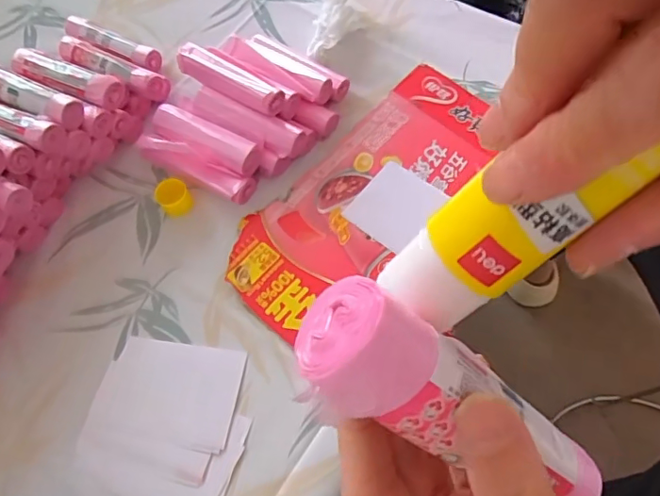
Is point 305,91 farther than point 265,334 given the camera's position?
Yes

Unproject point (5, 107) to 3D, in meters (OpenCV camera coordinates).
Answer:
(-0.291, -0.126, 0.478)

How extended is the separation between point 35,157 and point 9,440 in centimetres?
24.1

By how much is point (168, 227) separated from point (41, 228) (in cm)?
12.1

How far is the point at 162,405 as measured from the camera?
0.45m

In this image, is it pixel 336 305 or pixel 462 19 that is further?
pixel 462 19

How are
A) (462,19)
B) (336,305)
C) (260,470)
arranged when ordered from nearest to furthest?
(336,305), (260,470), (462,19)

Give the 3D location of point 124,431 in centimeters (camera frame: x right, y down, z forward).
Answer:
(-16.8, 15.0, 44.3)

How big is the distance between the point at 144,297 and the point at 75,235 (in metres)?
0.10

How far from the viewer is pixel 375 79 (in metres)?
0.58

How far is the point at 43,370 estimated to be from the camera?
1.535ft

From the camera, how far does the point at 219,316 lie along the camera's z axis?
0.48 meters

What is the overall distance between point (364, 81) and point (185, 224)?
24.8cm

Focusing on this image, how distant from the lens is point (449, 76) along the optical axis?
1.878 feet

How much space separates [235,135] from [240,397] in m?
0.24

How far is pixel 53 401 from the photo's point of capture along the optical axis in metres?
0.46

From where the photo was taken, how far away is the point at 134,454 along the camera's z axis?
434 mm

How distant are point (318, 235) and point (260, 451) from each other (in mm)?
195

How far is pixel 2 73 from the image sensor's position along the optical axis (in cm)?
49.6

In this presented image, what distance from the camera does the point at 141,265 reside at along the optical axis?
1.649ft

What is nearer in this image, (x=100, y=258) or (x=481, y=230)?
(x=481, y=230)

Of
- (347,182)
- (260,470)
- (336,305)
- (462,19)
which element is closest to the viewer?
(336,305)

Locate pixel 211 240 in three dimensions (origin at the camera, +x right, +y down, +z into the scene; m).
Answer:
(-0.114, -0.007, 0.514)
